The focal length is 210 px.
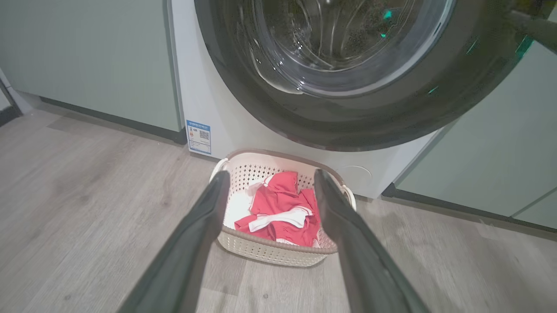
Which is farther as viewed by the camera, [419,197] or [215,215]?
[419,197]

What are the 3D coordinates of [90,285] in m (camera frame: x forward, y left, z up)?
(0.416, 0.390, -0.248)

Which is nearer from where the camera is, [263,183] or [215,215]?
[215,215]

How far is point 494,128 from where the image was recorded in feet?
1.558

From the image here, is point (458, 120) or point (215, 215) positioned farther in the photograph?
point (458, 120)

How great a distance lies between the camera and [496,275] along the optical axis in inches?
24.34

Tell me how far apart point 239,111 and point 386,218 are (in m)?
0.573

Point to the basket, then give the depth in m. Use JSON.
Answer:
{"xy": [278, 249], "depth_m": 0.419}

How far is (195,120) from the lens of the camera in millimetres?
596

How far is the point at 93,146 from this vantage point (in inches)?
26.65

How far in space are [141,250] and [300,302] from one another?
1.268ft

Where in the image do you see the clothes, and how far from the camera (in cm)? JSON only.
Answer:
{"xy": [280, 204], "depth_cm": 55.6}

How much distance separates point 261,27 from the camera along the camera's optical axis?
0.415 meters

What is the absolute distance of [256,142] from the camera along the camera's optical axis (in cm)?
60.6

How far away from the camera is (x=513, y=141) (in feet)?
1.605

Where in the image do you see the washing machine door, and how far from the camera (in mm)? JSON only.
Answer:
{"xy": [348, 126], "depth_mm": 469}

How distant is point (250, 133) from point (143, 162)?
370mm

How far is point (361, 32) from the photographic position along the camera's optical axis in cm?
41.0

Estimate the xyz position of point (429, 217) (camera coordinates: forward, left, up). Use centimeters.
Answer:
(73.7, -53.1, -18.3)

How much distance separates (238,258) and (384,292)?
0.516 metres
